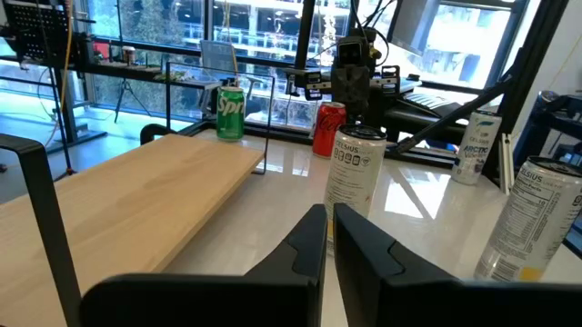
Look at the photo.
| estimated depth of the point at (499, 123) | 24 in |
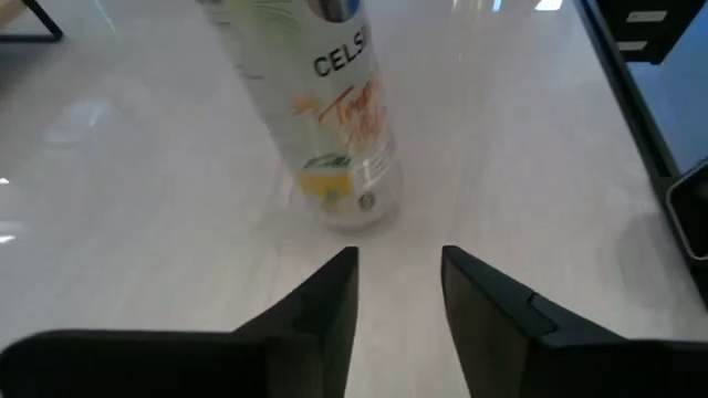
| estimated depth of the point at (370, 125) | 6 in |
